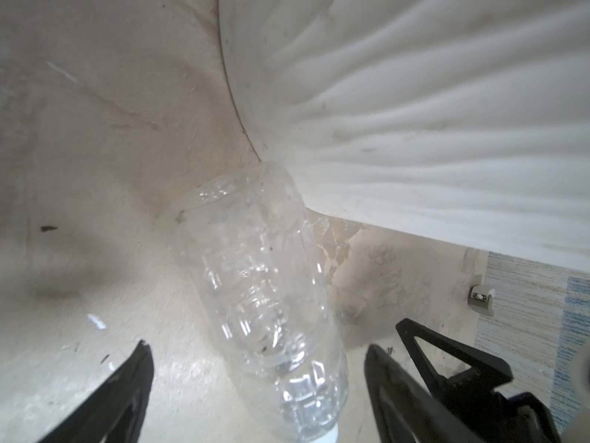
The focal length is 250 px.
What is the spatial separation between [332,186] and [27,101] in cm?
12.9

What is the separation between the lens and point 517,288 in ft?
1.870

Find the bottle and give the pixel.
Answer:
[256,291]

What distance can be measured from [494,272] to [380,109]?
659mm

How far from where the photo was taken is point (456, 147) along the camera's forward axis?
7.3 cm

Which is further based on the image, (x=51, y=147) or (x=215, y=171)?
(x=215, y=171)

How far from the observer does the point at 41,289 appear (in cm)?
8.8

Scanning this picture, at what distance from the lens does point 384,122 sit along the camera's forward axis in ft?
0.269

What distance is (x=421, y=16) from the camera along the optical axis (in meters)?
0.063

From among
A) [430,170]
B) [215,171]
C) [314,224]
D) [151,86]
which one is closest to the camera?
[430,170]

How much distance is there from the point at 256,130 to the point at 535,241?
0.116 metres

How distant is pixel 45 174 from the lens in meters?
0.085

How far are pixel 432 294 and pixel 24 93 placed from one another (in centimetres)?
43.2

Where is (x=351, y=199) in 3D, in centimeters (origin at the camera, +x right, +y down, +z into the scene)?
(2.6, -1.0, 12.4)

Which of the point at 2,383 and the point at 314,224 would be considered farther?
the point at 314,224

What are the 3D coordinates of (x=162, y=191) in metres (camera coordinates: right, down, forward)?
(-0.067, -0.014, 0.116)

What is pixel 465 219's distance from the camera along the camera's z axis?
9.0cm

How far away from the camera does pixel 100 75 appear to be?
0.306 ft
